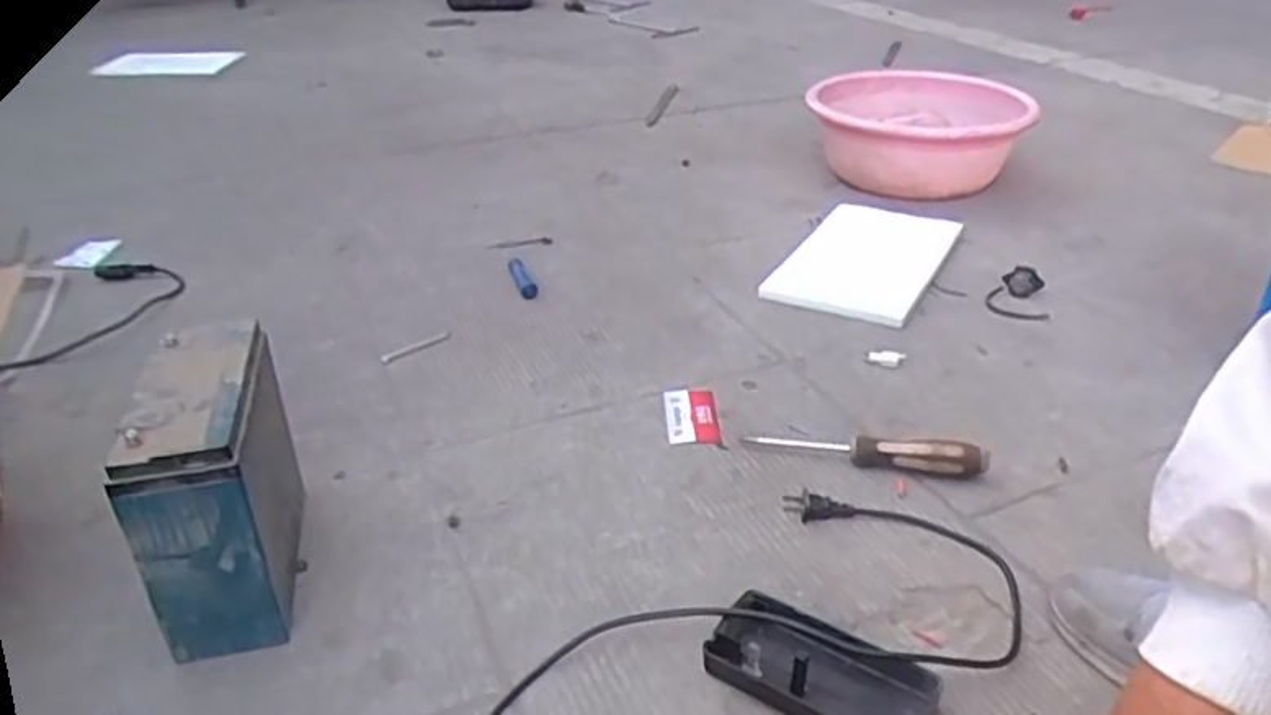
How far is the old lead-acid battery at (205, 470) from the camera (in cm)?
66.4
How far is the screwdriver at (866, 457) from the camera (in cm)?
81.8
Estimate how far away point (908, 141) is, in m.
1.428
